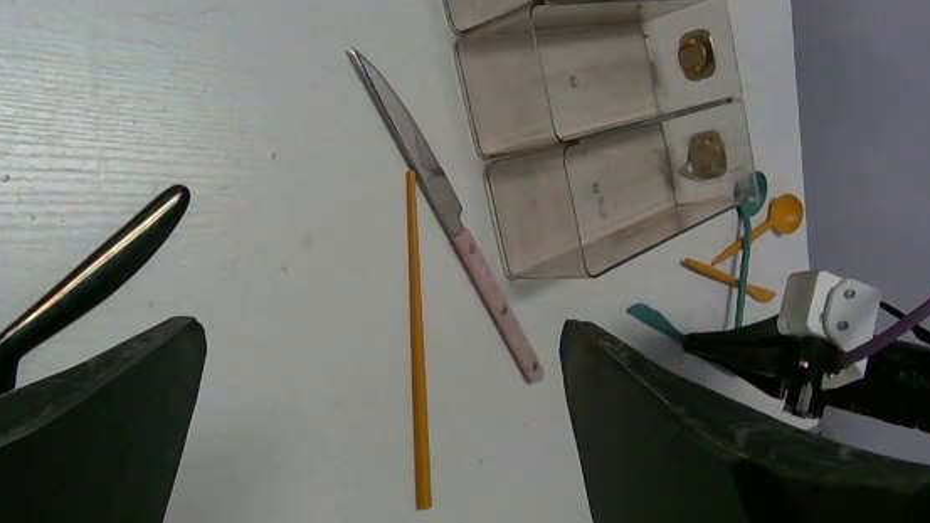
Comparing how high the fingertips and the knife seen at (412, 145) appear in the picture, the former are lower.
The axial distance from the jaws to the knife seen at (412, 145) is 8.1 inches.
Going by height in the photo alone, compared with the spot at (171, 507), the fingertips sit higher.
